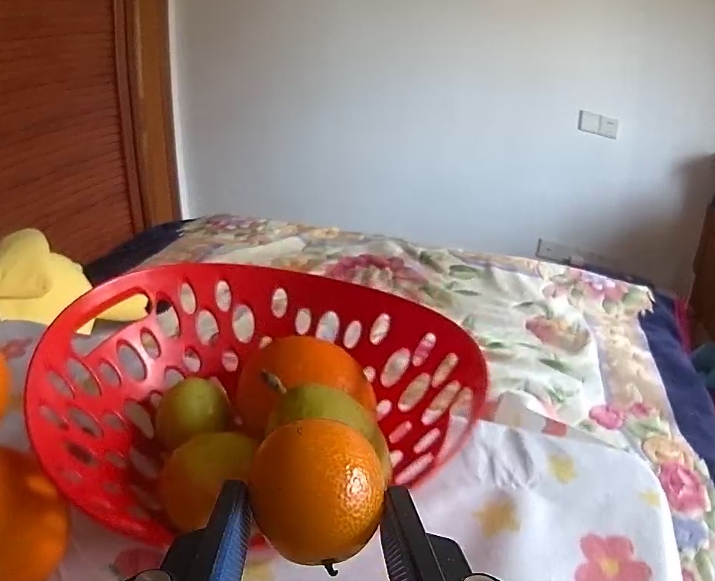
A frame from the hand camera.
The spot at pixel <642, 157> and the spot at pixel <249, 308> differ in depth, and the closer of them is the spot at pixel <249, 308>.
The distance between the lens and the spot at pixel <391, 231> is 7 ft.
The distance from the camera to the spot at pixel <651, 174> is 6 ft.
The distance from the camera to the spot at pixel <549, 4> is 5 ft.
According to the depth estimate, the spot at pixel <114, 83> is 4 ft from the camera.
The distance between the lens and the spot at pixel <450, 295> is 4 ft.
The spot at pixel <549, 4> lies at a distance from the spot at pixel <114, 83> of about 5 ft.
